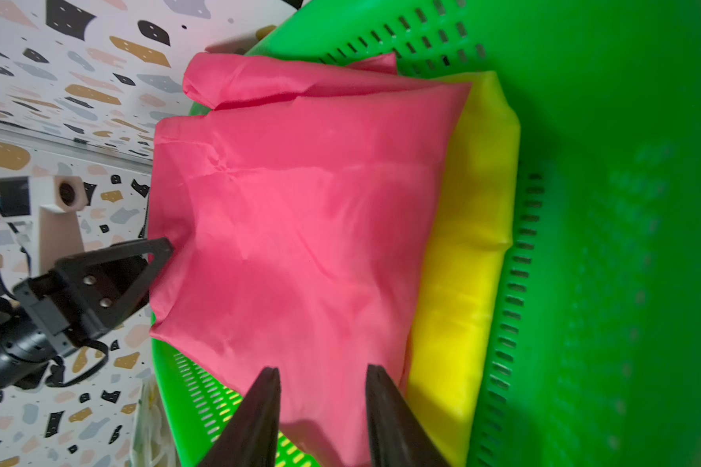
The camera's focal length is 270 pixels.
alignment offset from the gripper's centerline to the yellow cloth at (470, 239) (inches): 2.8 right, 1.0 up
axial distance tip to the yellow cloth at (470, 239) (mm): 53
